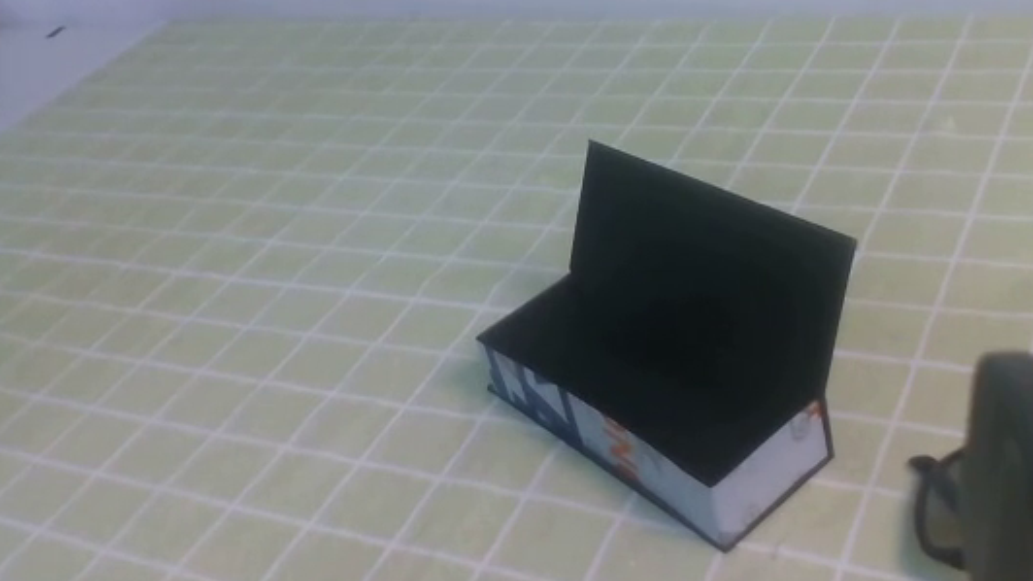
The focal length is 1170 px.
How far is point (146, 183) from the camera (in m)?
0.96
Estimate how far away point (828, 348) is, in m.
0.49
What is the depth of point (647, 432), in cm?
49.8
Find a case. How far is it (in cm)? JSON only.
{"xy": [674, 341], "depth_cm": 53.4}
